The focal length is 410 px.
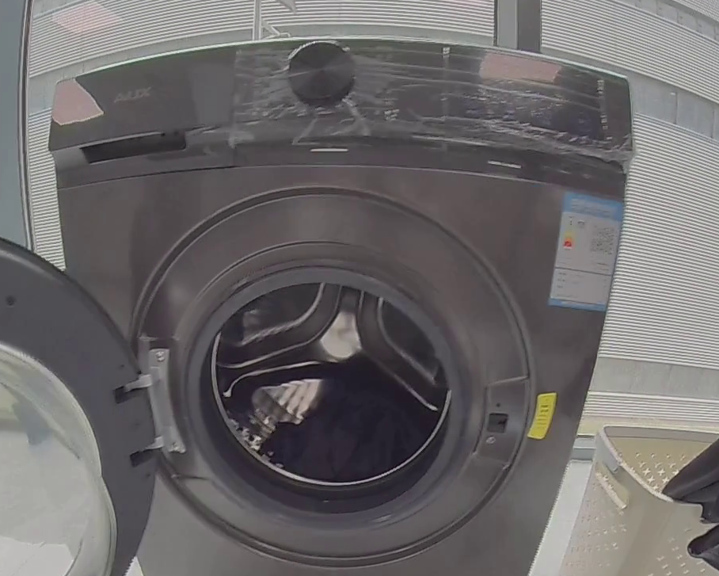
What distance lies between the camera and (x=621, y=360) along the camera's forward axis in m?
1.224

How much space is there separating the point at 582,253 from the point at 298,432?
440mm

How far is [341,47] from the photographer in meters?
0.358

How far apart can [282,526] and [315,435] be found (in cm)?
15.7

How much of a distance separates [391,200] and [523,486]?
0.349m

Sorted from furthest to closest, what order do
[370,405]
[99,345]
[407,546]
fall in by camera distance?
[370,405] → [407,546] → [99,345]

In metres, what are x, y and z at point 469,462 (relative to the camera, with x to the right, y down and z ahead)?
(0.128, 0.193, 0.431)

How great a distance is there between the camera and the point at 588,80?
1.186 feet

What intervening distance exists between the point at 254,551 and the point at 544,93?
615 millimetres

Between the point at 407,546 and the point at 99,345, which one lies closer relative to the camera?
the point at 99,345

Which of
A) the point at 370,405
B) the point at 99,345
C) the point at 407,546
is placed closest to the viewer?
the point at 99,345

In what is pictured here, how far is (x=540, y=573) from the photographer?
2.282 ft

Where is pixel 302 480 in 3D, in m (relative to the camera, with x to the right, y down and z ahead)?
(-0.080, 0.262, 0.520)

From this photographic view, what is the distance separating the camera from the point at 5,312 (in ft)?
0.902

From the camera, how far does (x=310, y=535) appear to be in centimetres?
45.4

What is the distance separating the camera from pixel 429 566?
1.469 ft

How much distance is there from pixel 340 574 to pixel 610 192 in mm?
552

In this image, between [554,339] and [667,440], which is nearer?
[554,339]

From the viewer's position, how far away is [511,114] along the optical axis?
36.3 cm

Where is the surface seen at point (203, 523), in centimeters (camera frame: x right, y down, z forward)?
(-20.7, 29.7, 45.2)

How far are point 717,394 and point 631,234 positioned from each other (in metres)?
0.741

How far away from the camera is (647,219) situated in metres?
1.157
